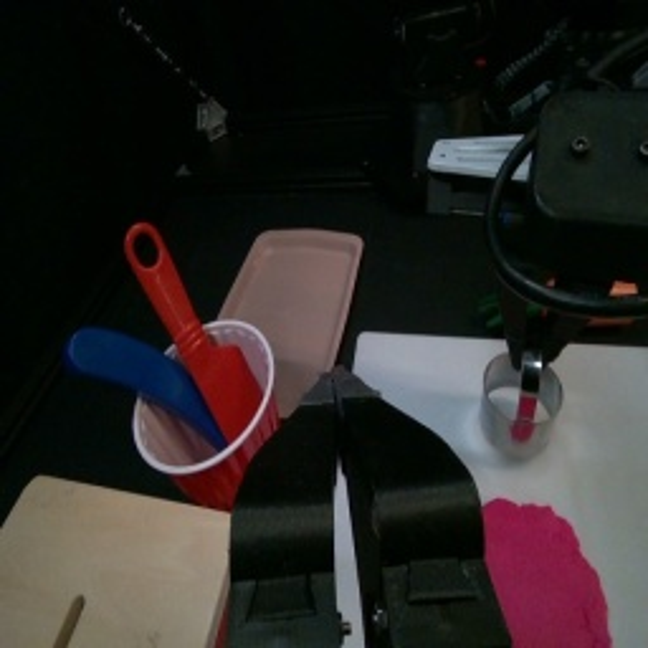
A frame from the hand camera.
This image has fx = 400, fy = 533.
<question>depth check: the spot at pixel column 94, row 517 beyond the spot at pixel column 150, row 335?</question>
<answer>No</answer>
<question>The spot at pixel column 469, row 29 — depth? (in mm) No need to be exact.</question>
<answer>Roughly 486 mm</answer>
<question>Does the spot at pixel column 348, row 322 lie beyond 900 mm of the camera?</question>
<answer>No</answer>
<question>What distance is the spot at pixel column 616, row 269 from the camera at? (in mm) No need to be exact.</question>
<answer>Roughly 163 mm</answer>
